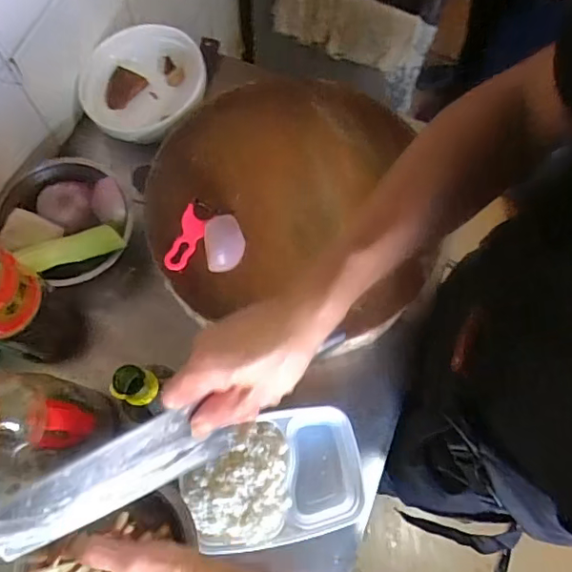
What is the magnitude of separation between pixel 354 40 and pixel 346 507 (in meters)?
1.004

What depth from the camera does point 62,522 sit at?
1.347 feet

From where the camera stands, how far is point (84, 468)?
390 mm

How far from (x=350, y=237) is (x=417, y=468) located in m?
0.304

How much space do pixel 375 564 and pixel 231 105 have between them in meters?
1.177

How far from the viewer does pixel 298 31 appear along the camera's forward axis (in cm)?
124.0

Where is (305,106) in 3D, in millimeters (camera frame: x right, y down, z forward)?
(27, -251, 749)

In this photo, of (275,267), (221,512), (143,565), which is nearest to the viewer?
(143,565)

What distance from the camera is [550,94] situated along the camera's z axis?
1.326 ft

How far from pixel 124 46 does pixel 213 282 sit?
42.7 cm

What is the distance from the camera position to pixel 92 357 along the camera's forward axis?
2.410 ft

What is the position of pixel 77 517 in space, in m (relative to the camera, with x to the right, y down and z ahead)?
(-0.162, 0.179, 0.415)

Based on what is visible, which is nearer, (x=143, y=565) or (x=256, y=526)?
(x=143, y=565)

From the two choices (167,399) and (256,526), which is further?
(256,526)

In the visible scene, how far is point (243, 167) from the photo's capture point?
714 millimetres

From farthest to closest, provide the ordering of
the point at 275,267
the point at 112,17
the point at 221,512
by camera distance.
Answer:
the point at 112,17, the point at 275,267, the point at 221,512

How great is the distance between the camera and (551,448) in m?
0.454

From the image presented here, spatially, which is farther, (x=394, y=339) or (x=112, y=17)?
(x=112, y=17)

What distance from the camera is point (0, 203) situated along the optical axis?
72.3 centimetres

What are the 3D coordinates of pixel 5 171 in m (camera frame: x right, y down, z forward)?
(-0.375, -0.153, 0.714)

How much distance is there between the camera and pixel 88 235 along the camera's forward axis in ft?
2.229

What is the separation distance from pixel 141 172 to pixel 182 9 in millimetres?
661

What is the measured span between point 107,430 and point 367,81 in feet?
3.299
